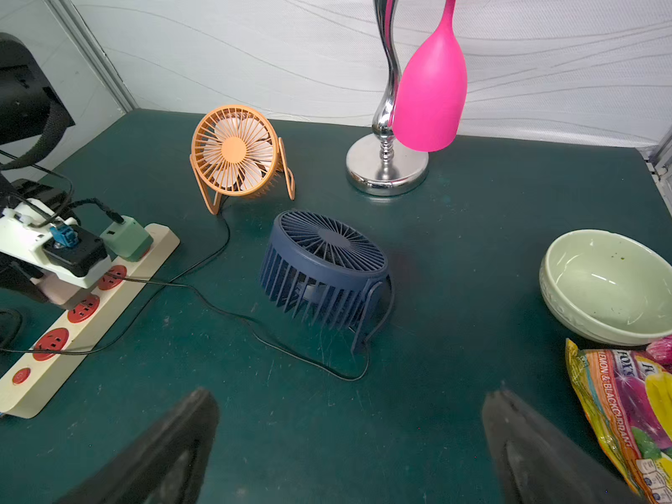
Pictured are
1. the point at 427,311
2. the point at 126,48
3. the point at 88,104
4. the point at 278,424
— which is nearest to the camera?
the point at 278,424

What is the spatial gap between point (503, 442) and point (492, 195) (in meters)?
0.425

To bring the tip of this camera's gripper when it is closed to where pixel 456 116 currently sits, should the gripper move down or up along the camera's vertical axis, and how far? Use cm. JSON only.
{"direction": "up", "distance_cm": 19.3}

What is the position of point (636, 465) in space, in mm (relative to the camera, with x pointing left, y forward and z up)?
(-226, 207, -150)

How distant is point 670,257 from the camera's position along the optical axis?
0.341 metres

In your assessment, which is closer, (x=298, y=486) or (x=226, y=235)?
(x=298, y=486)

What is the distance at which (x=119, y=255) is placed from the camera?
39.2 cm

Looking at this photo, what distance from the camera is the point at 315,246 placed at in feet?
0.897

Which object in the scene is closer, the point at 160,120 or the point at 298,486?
the point at 298,486

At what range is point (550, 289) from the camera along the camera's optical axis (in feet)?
0.913

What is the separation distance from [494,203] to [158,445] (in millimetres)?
473

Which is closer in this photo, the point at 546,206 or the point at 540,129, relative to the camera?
the point at 546,206

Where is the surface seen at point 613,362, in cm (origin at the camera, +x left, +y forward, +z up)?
(-24.0, 23.7, -8.9)

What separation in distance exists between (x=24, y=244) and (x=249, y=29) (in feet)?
1.640

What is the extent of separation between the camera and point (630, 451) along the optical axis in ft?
0.692

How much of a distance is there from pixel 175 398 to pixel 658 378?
0.449 m

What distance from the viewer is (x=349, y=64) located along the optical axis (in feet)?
1.745

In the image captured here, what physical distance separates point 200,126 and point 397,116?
0.287m

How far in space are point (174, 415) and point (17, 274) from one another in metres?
0.333

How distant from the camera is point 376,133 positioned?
43.5 cm

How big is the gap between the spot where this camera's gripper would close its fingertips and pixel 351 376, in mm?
229

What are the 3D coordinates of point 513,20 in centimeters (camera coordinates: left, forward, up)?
(-26.8, 41.1, 32.6)

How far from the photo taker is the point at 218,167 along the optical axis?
0.433 m

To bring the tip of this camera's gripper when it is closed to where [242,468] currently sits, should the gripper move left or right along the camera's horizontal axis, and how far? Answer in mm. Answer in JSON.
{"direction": "left", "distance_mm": 93}

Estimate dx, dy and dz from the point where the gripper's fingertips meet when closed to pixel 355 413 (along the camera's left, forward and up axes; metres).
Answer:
(-0.017, 0.194, -0.104)

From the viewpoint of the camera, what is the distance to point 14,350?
1.254ft

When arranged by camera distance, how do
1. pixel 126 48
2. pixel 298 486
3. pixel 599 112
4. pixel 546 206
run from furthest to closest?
pixel 126 48 > pixel 599 112 > pixel 546 206 > pixel 298 486
